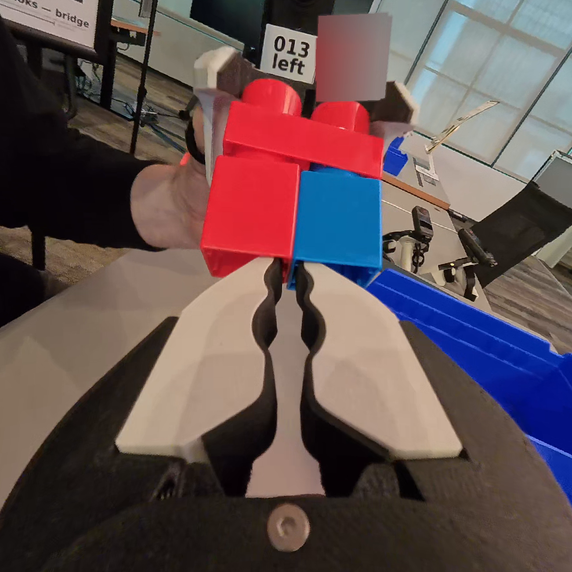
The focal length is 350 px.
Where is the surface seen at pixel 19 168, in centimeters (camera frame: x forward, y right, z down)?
(31.7, -23.9, -10.6)

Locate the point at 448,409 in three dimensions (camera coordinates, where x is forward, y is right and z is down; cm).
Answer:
(7.2, 3.3, 2.5)

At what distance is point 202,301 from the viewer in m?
0.102

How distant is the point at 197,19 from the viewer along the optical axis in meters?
3.534

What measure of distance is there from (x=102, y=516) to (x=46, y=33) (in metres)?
0.875

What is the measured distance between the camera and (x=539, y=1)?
3.816 m

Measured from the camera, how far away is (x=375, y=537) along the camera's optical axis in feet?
0.164

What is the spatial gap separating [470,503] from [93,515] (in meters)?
0.059

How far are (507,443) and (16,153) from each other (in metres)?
0.399

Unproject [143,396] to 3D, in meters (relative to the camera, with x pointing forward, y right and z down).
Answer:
(0.074, -0.030, 0.023)

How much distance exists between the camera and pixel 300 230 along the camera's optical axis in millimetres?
124

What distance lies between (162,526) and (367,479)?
1.28 inches

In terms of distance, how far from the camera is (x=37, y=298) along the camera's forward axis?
42.8 centimetres

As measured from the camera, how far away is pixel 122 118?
315.7 cm

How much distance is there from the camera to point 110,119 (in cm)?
303.9

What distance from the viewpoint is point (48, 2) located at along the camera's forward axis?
618mm
